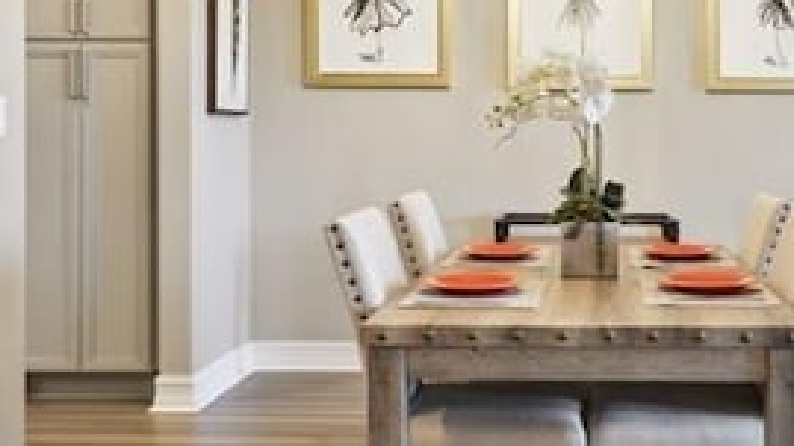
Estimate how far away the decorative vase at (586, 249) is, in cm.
294.9
